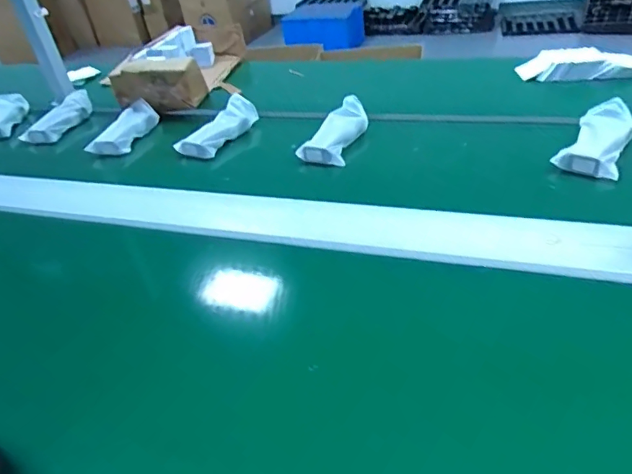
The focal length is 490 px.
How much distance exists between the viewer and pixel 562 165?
2.709 ft

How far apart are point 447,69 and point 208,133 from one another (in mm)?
676

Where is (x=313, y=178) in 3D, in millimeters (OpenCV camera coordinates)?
(-4, -119, 998)

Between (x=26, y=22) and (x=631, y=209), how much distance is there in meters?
1.270

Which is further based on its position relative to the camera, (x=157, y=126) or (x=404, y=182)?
(x=157, y=126)

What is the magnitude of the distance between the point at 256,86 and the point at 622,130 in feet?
3.447

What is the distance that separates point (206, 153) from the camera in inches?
40.89

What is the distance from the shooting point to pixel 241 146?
1.093 m

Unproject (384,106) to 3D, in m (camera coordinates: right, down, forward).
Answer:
(0.211, -0.401, 1.509)

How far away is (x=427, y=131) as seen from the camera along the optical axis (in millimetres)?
954

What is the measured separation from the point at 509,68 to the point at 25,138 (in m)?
1.228

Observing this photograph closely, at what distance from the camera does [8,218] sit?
1.258 meters

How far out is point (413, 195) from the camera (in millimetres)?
1019

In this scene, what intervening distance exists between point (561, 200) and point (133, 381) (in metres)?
1.278

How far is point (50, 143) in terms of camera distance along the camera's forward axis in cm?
122.6

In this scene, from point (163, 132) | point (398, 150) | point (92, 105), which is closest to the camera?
point (398, 150)

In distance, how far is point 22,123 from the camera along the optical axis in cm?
137.2

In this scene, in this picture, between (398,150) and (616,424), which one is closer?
(616,424)

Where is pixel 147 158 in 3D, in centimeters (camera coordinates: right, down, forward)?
(-39.1, -18.2, 113.7)

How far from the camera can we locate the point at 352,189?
101.3 cm

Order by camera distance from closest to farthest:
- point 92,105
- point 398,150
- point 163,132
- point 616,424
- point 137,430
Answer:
point 616,424 < point 398,150 < point 163,132 < point 92,105 < point 137,430

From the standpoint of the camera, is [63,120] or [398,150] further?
[63,120]

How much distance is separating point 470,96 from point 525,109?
0.150 m
